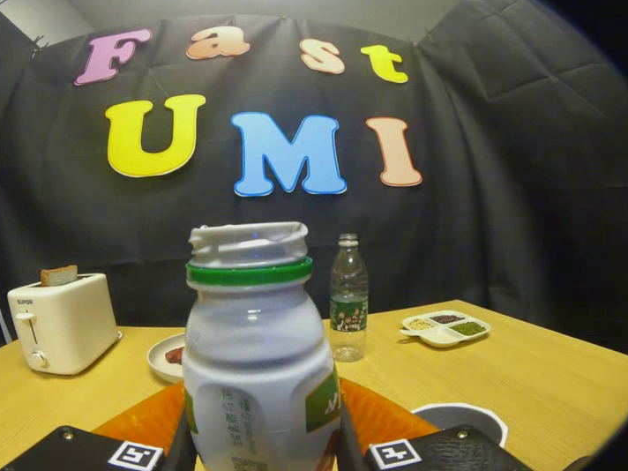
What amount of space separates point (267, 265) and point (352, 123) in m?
0.875

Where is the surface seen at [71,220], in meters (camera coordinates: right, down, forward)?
(-0.635, -0.069, 0.569)

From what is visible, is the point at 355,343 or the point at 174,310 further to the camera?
the point at 174,310

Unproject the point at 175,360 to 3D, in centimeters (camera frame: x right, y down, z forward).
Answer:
(-21.3, 22.3, 37.7)

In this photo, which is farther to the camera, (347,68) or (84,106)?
(347,68)

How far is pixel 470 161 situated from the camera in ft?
3.059

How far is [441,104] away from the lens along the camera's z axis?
37.15 inches

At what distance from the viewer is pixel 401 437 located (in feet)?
0.231

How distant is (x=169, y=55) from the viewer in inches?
26.81

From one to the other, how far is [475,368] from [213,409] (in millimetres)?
414

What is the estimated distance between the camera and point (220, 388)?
0.068 metres

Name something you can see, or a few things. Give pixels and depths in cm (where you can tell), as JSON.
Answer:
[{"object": "orange coaster", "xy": [143, 419], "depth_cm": 7.1}, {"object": "white toaster", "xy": [64, 323], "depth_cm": 28.2}, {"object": "small plate", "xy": [160, 360], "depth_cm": 36.3}, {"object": "clear water bottle", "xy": [347, 300]}, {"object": "wooden table", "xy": [544, 385]}, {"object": "white-rimmed cup", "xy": [463, 419]}]

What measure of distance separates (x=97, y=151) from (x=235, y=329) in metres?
0.832

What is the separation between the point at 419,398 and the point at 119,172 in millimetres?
839

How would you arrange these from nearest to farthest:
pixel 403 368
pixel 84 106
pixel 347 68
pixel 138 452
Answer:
pixel 138 452
pixel 403 368
pixel 84 106
pixel 347 68

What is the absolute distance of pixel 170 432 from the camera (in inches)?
2.63

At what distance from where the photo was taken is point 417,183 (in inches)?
34.88

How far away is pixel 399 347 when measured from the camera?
0.444 m
